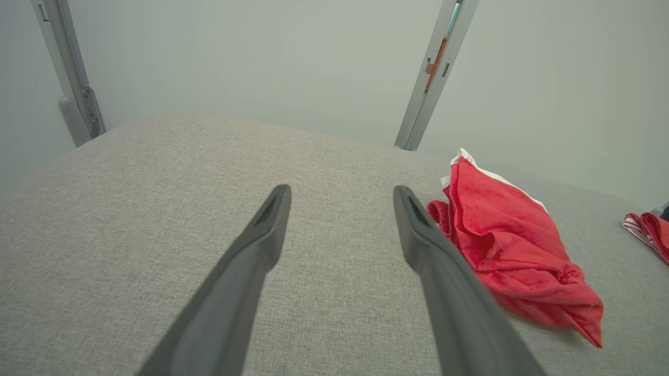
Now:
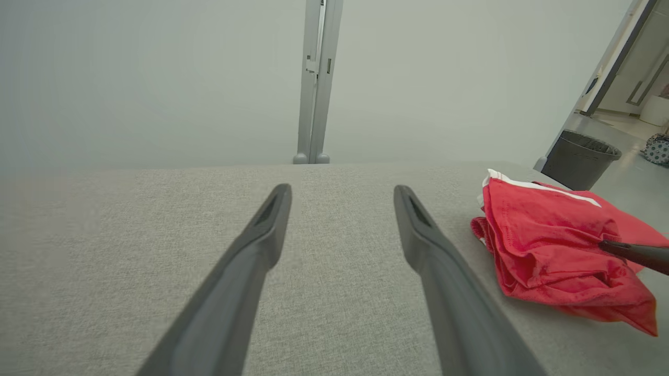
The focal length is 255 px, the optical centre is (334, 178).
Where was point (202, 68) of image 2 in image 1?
[335, 57]
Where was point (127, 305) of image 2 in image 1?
[298, 207]
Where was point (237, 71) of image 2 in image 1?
[362, 64]
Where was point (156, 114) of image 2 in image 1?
[288, 90]
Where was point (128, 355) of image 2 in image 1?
[302, 236]
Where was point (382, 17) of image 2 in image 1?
[510, 32]
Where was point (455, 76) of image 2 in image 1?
[574, 101]
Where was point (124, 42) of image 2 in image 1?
[282, 28]
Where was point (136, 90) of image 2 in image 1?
[280, 68]
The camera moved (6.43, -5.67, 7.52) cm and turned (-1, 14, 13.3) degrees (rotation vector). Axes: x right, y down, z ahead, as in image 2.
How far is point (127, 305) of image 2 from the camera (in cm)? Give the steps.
Match in image 1: (298, 207)
Lens distortion: too large to triangulate
Estimated depth ≈ 19.4 cm
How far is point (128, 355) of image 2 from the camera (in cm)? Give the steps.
Match in image 1: (302, 236)
Lens distortion: too large to triangulate
Estimated depth ≈ 16.6 cm
